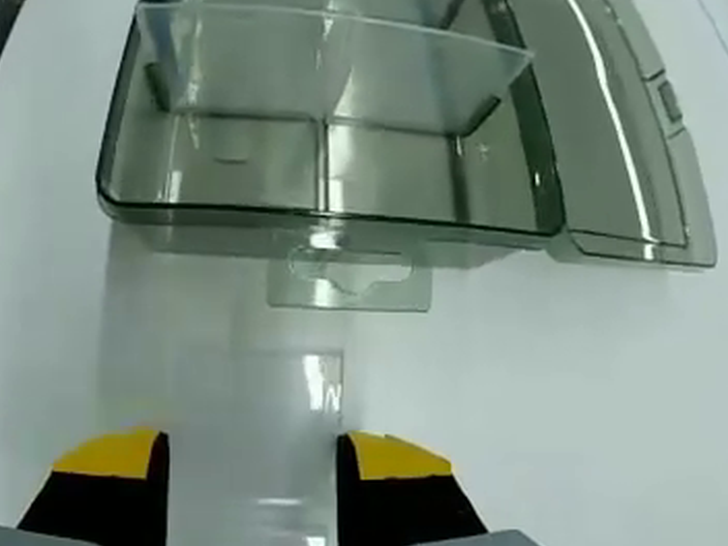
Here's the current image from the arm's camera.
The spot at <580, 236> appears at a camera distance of 12.0 cm.
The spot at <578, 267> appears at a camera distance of 16.4 cm.
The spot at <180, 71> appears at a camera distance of 11.3 cm.
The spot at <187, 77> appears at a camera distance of 11.6 cm.
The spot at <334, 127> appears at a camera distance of 14.5 cm.
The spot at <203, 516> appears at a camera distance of 11.2 cm.
